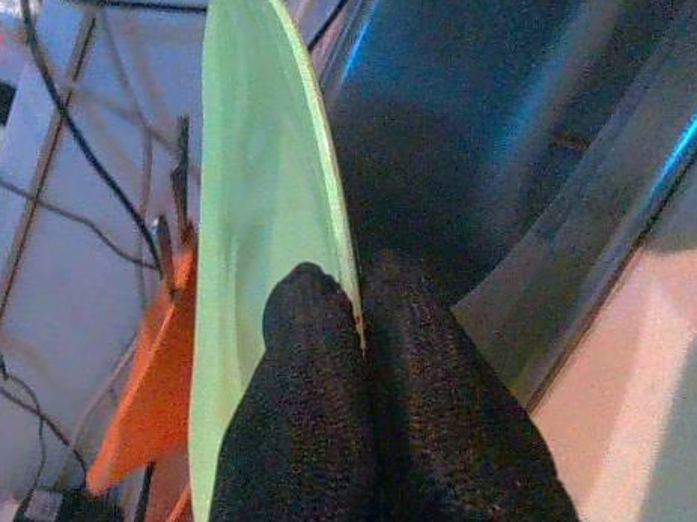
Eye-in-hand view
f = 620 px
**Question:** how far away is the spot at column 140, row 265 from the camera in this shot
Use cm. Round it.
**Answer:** about 57 centimetres

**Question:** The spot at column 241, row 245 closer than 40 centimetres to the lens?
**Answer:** yes

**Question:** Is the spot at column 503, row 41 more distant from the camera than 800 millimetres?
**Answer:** no

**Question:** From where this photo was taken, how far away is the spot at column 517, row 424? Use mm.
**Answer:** about 67 millimetres

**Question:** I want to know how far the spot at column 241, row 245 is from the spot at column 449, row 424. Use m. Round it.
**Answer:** about 0.18 metres

